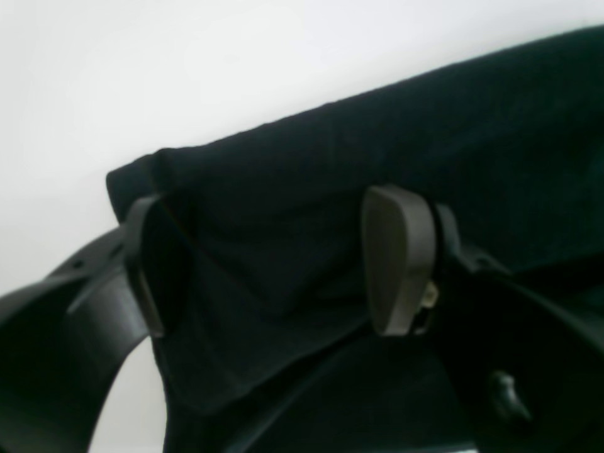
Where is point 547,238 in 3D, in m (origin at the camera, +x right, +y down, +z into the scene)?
(0.079, 0.004, 0.113)

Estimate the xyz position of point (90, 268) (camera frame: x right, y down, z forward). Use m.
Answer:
(-0.049, 0.010, 0.076)

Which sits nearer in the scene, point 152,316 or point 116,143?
point 152,316

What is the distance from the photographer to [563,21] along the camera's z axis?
114 mm

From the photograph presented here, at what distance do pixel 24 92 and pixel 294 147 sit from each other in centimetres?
9.9

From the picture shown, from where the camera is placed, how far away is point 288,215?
0.359 feet

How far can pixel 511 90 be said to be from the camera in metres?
0.10

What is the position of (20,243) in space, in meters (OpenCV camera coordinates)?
(-0.115, 0.007, 0.133)

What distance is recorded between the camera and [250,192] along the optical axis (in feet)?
0.35

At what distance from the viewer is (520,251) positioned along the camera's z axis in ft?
0.38

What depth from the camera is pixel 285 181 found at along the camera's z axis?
4.21 inches

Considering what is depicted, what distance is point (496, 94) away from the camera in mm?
105

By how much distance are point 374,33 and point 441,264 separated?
8.1 cm

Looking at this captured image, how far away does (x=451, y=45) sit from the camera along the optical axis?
0.378 ft

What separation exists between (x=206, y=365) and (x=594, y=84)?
149mm

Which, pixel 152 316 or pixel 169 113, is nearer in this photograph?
pixel 152 316

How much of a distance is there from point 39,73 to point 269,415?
0.14 metres

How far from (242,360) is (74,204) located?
0.09m

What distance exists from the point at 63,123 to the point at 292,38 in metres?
0.09

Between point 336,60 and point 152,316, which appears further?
point 336,60

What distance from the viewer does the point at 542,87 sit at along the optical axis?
105 millimetres
